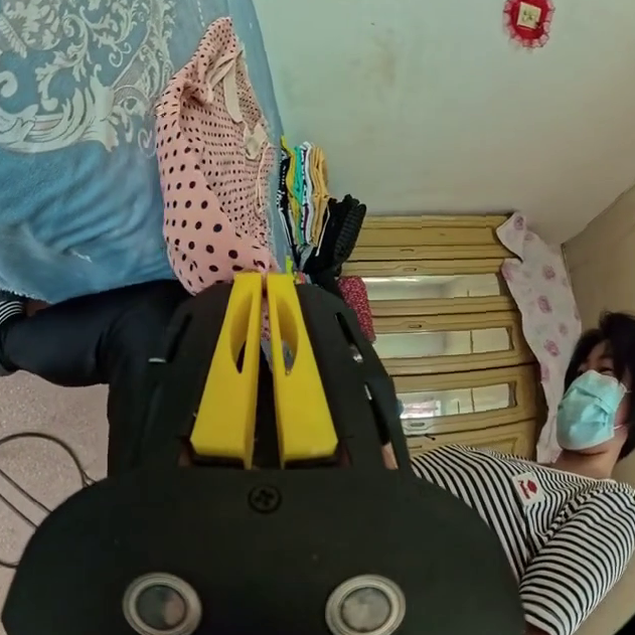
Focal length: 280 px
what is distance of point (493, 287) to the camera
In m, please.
Relative to the camera, point (493, 287) sits at a depth of 2.37m.
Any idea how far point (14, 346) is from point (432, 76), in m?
Measured in 3D, the distance from point (14, 346) to point (432, 76) is 2.08m.
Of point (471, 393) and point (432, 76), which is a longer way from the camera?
Of point (471, 393) and point (432, 76), the one sitting further away is point (471, 393).
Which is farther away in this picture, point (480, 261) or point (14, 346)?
Comparing point (14, 346) and point (480, 261), the more distant object is point (480, 261).
